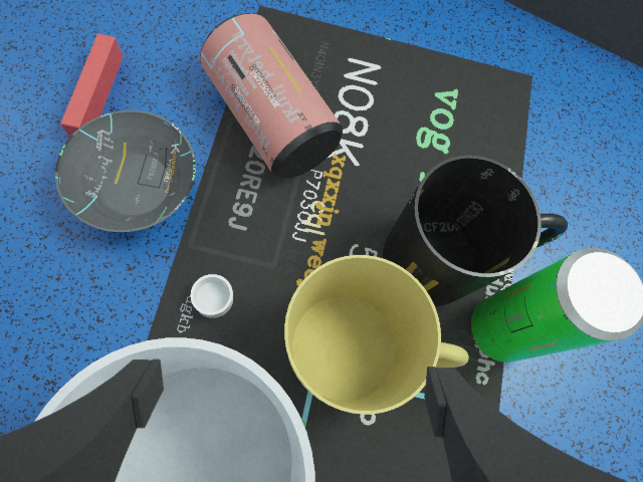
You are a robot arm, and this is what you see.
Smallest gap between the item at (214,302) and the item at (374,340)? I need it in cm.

4.8 cm

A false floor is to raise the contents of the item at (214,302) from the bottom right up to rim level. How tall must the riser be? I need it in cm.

1.3 cm

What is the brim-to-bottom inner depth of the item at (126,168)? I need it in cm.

2.7 cm

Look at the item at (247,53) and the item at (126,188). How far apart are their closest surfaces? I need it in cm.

4.3 cm

